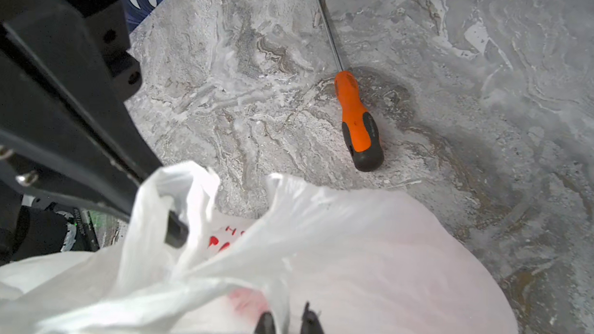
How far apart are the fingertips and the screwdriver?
0.23 metres
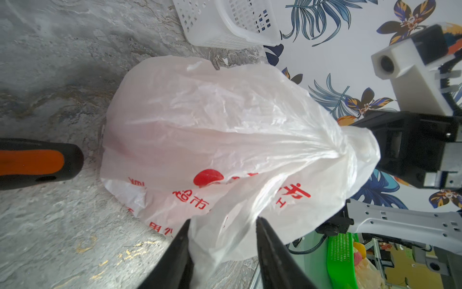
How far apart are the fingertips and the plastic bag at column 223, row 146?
0.05 metres
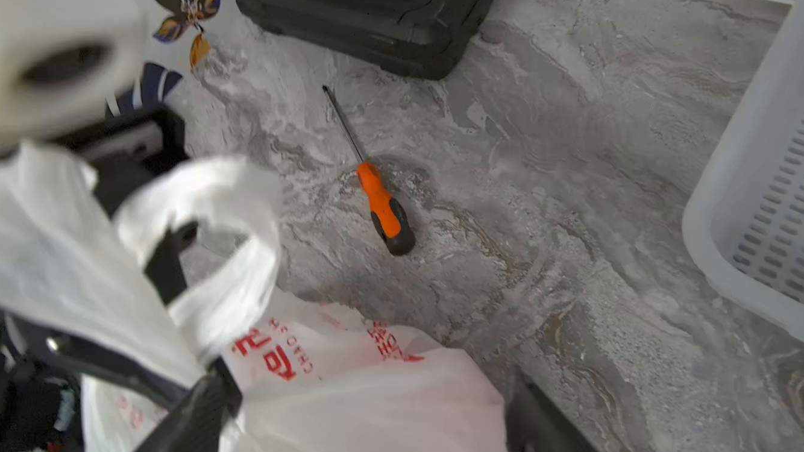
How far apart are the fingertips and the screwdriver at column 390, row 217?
0.30 metres
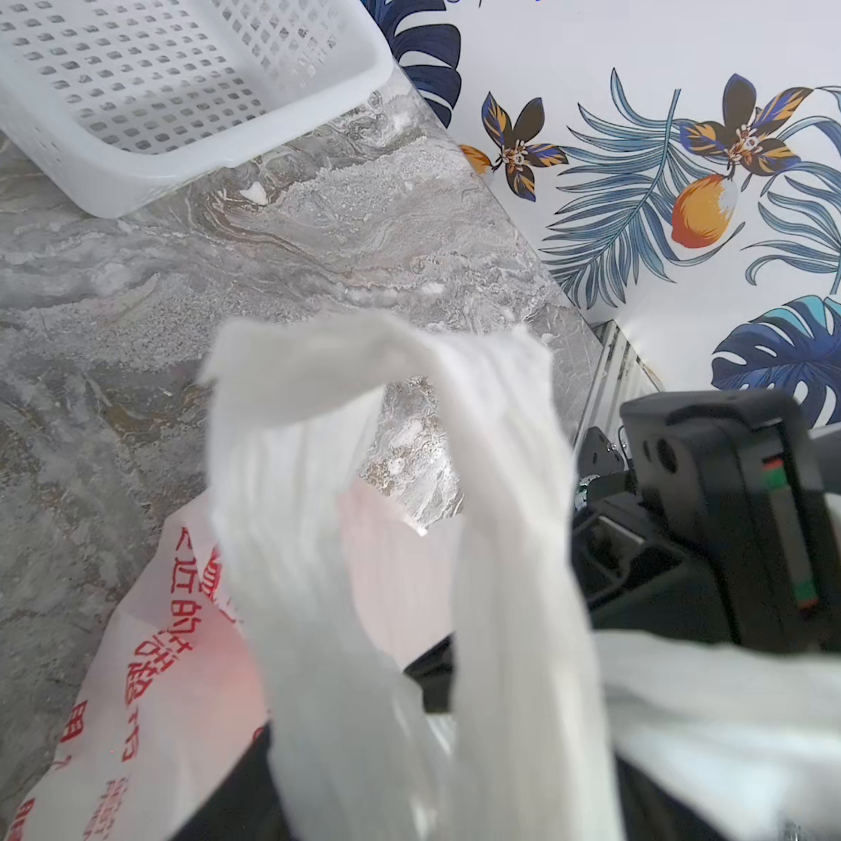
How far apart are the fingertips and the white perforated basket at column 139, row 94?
0.41 metres
